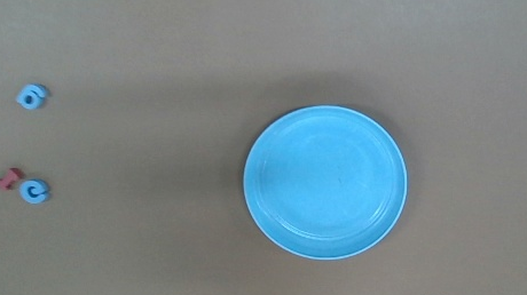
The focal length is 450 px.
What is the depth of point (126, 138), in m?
0.56
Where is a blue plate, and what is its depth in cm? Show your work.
Location: (325, 183)
Edge pixels: (243, 182), (407, 182)
Size in the image = 407 - 243 = 164 px
True size ≈ 19.9 cm
Distance from the camera = focal length * true size / size in the image = 450 * 19.9 / 164 = 54.6 cm
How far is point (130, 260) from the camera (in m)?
0.60
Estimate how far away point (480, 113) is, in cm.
53.5
